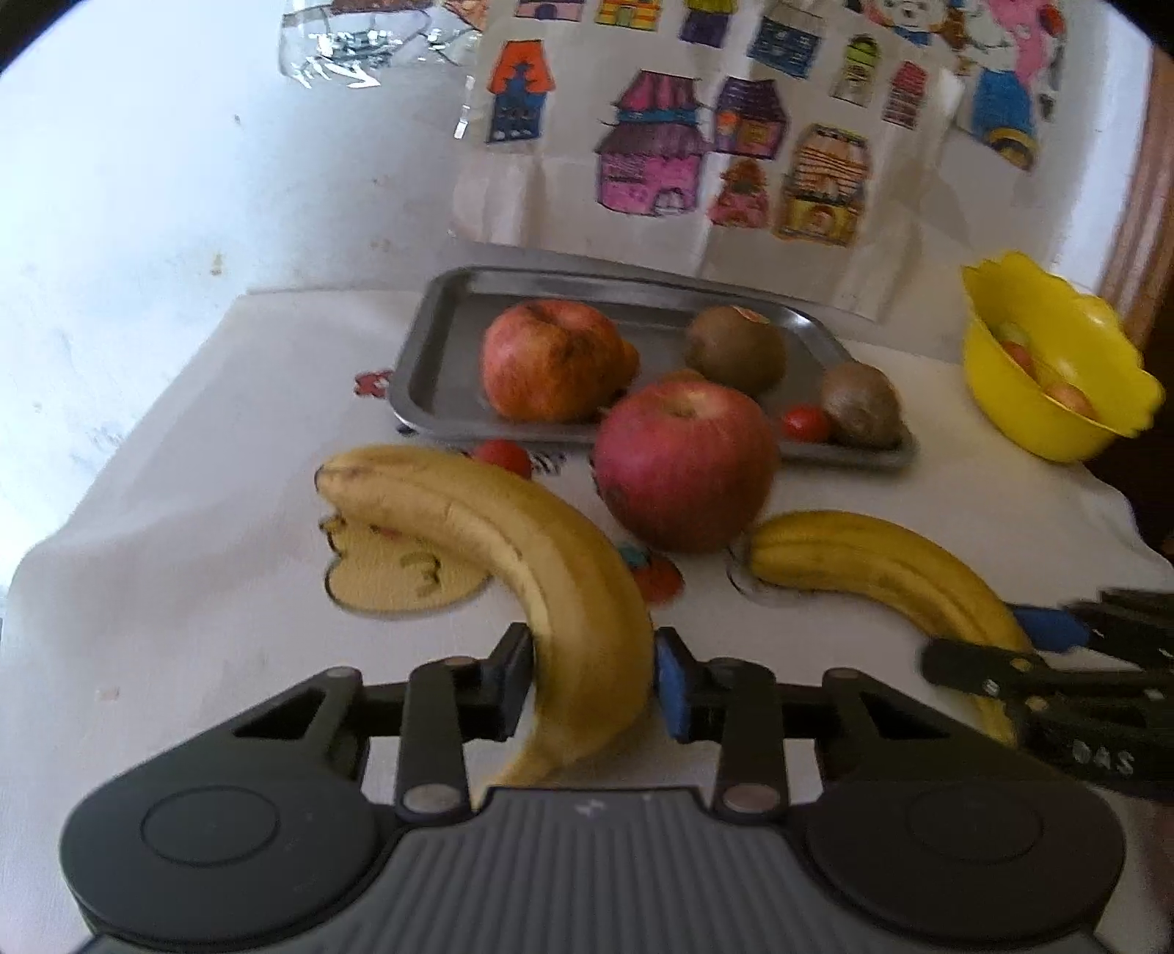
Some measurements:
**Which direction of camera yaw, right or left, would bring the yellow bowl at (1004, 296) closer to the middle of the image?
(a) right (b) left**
(a)

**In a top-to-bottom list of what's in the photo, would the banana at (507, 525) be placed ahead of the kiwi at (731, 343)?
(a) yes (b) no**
(b)

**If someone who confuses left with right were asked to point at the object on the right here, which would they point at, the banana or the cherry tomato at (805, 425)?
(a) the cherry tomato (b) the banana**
(b)

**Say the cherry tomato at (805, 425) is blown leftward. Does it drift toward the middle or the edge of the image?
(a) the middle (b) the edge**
(a)

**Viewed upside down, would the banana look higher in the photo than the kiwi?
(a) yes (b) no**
(a)

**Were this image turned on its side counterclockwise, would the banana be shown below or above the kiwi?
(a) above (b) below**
(b)

